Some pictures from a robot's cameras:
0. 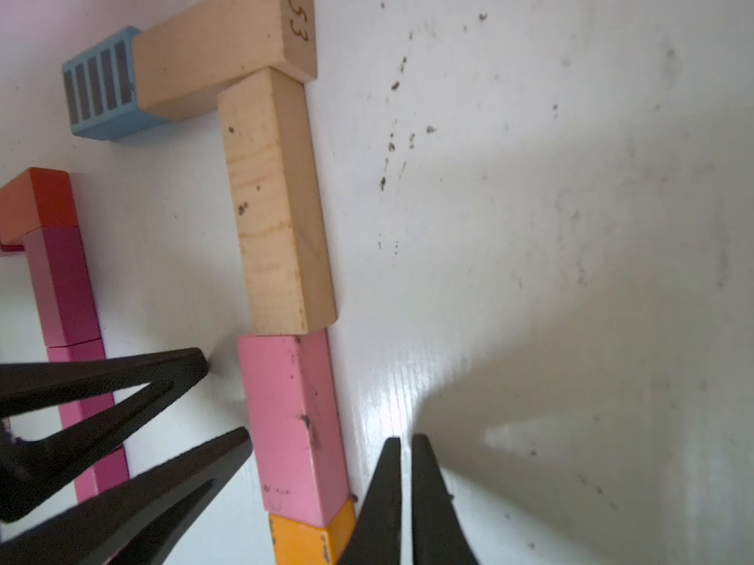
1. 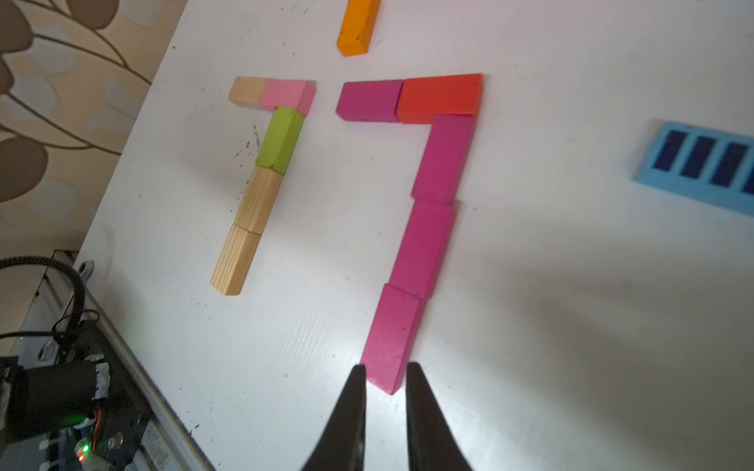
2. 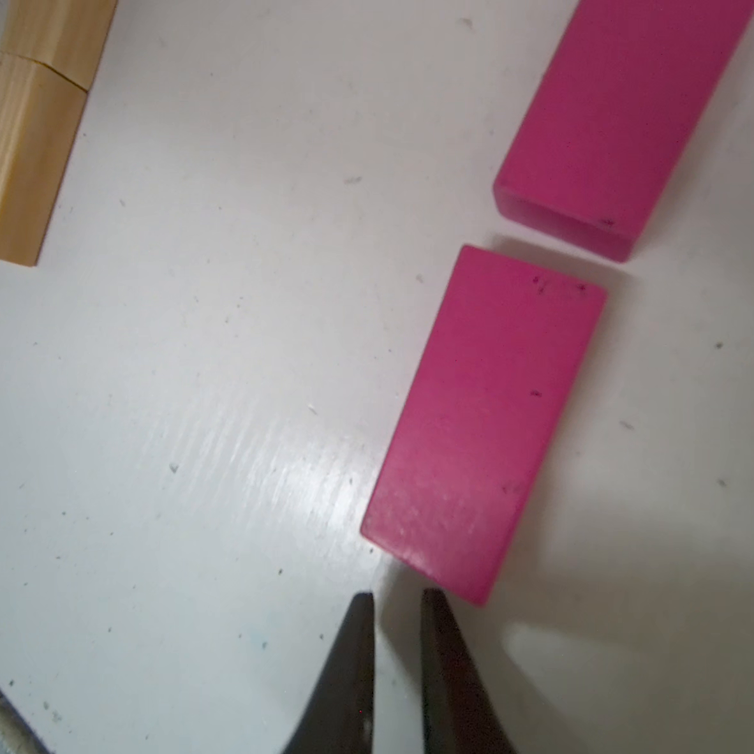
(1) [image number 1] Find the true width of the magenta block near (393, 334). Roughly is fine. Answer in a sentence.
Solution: It measures about 3 cm.
